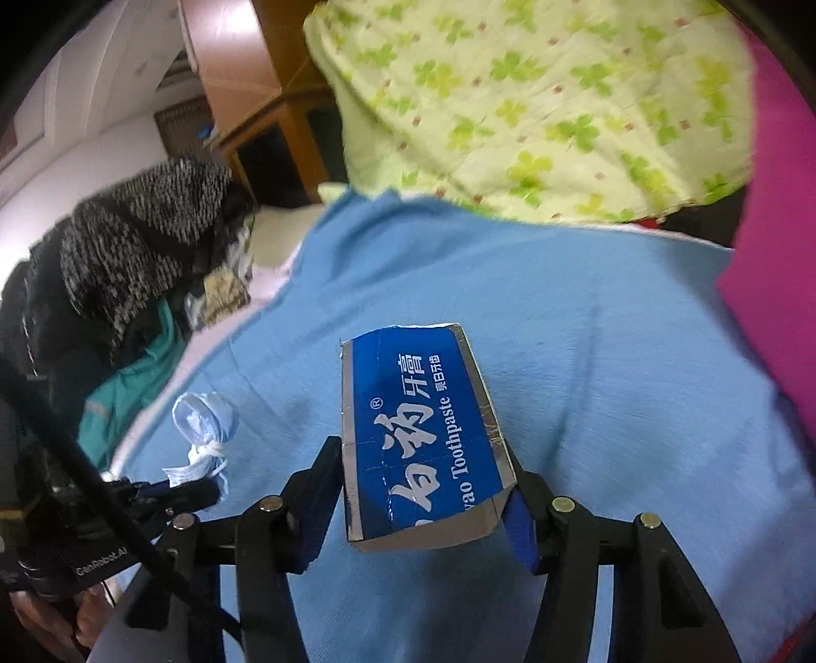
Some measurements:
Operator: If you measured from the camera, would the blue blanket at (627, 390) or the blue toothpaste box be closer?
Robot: The nearer one is the blue toothpaste box.
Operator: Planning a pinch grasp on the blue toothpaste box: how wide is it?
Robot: 5.6 cm wide.
